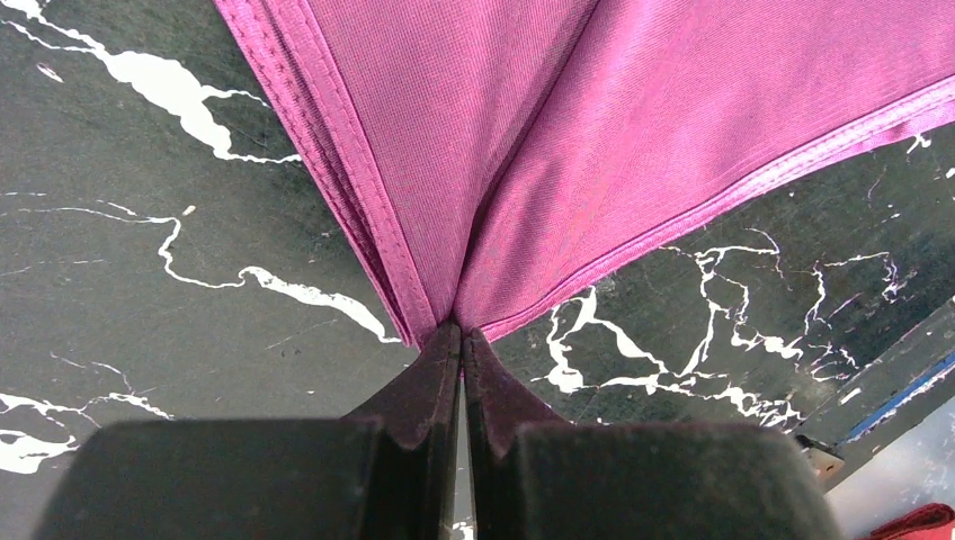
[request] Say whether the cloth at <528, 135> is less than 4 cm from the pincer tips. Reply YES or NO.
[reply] NO
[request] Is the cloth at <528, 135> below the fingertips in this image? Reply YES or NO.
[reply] NO
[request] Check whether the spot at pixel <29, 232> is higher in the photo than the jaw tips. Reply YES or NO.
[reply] YES
